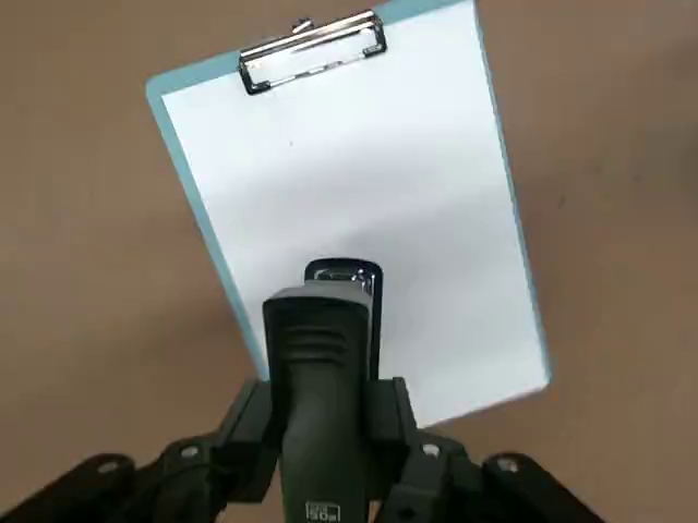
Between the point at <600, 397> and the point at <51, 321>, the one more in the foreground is the point at <51, 321>.
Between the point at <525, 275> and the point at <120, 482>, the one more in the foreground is the point at <120, 482>.
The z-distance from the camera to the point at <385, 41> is 27.0 centimetres.
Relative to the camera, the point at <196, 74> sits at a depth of 27.0 centimetres.
